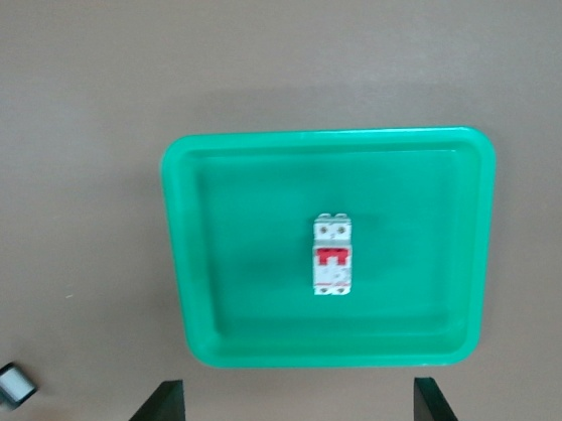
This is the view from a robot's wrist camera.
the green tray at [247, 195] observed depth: 42.4 centimetres
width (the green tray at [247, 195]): 33.5 centimetres
